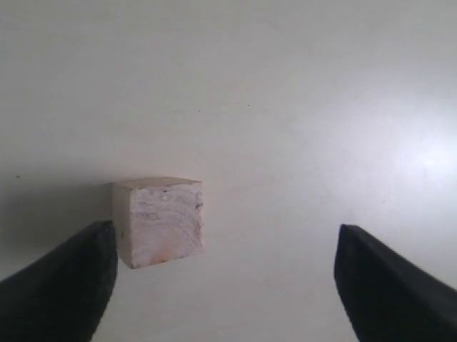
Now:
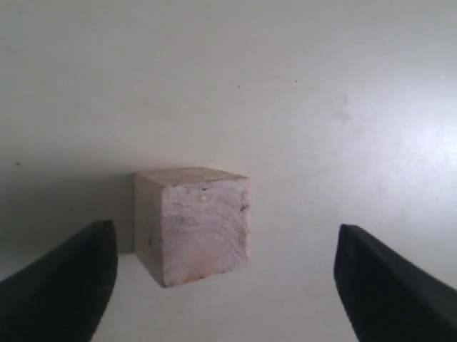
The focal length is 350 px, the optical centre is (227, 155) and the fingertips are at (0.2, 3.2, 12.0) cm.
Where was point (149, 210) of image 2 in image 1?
[121, 210]
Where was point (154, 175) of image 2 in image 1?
[126, 183]
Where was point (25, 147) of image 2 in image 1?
[22, 163]
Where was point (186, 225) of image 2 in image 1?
[150, 219]
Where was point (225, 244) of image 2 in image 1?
[183, 234]
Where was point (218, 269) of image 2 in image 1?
[177, 255]
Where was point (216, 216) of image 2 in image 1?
[175, 212]
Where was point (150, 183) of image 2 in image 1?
[122, 188]
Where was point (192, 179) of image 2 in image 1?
[155, 184]
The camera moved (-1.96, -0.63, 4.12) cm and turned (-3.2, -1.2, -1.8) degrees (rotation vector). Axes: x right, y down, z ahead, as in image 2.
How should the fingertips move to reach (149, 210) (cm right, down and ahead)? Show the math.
Match in image 1: (121, 210)
Lens distortion: small
Corrected for the turn = (121, 210) rotated by (3.2, 1.2, 1.8) degrees = (128, 187)
Parallax in y = 187 - 210 = -23 px
Pixels from centre = 187 - 155 = 32 px
Depth = (focal length * move down - pixels from centre * move ahead) / parallax = (350 * (-0.63) - 32 * 4.12) / (-23) = (-220.5 - 131.84) / (-23) = -352.34 / (-23) = 15.3 cm
Right of the camera = (x - centre x) * depth / focal length = (149 - 227) * 15.3 / 350 = -3.4 cm
Down from the camera = (y - centre y) * depth / focal length = (210 - 155) * 15.3 / 350 = 2.4 cm
From the fingertips = (right, down, depth) - fingertips = (-3.4, 2.4, 15.3) - (0.2, 3.2, 12.0) = (-3.6, -0.8, 3.3) cm
Is that point where the fingertips would close? no
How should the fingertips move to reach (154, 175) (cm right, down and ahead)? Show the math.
Match in image 1: (126, 183)
Lens distortion: small
Corrected for the turn = (126, 183) rotated by (3.2, 1.2, 1.8) degrees = (134, 160)
Parallax in x = 134 - 154 = -20 px
Pixels from centre = 134 - 227 = -93 px
Depth = (focal length * move right - pixels from centre * move ahead) / parallax = (350 * (-1.96) - (-93) * 4.12) / (-20) = (-686 - (-383.16)) / (-20) = -302.84 / (-20) = 15.1 cm
Right of the camera = (x - centre x) * depth / focal length = (154 - 227) * 15.1 / 350 = -3.1 cm
Down from the camera = (y - centre y) * depth / focal length = (175 - 155) * 15.1 / 350 = 0.9 cm
From the fingertips = (right, down, depth) - fingertips = (-3.1, 0.9, 15.1) - (0.2, 3.2, 12.0) = (-3.3, -2.3, 3.1) cm
Is that point where the fingertips would close? no
